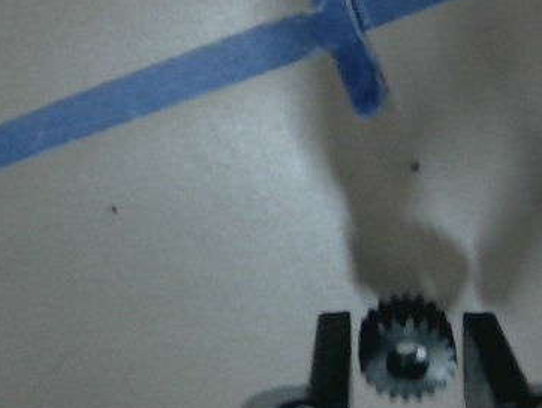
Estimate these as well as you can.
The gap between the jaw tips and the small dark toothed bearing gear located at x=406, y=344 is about 0.4 cm.
